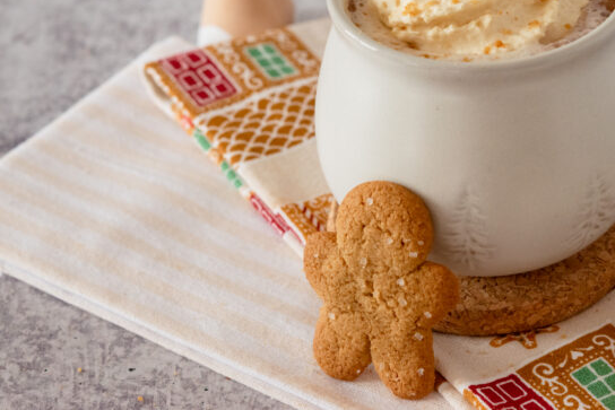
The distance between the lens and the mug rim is 15.0 inches.
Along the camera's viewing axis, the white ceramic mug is 15.3 inches out.
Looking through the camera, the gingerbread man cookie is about 16.1 inches away.
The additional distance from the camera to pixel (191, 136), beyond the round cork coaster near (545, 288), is 3.5 inches.
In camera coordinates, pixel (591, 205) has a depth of 16.2 inches.
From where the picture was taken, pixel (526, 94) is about 15.2 inches away.
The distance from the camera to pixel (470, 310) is 16.7 inches.
